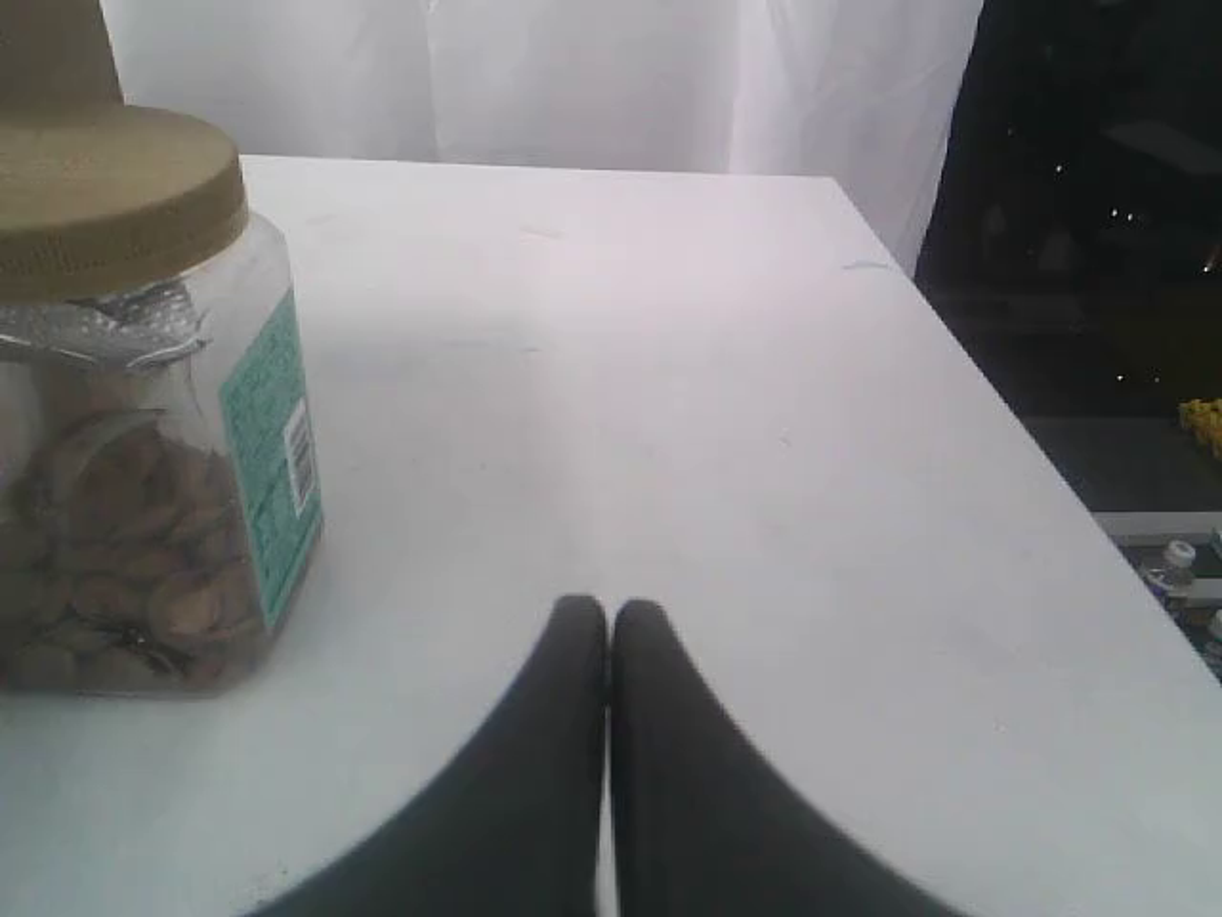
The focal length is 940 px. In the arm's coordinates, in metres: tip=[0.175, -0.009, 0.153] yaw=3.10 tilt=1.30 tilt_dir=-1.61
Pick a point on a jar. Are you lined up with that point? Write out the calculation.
Jar: at (134, 383)
Spot straight below the gripper: below the picture
Error right in the picture ≈ -0.119 m
Error up in the picture ≈ 0.124 m
Picture right, in the arm's axes = (cos(yaw), sin(yaw)) = (cos(3.10), sin(3.10)) = (-0.999, 0.042)
Picture up, in the arm's axes = (-sin(yaw), cos(yaw)) = (-0.042, -0.999)
Move = error right × picture right + error up × picture up = -0.119 × (-0.999, 0.042) + 0.124 × (-0.042, -0.999) = (0.114, -0.129) m
Goal = tip + move = (0.175, -0.009) + (0.114, -0.129) = (0.289, -0.138) m
Length of the move = √(0.114² + (-0.129)²) = 0.172 m
Lined up (within 0.02 m)? 0.172 ≥ 0.02, so no
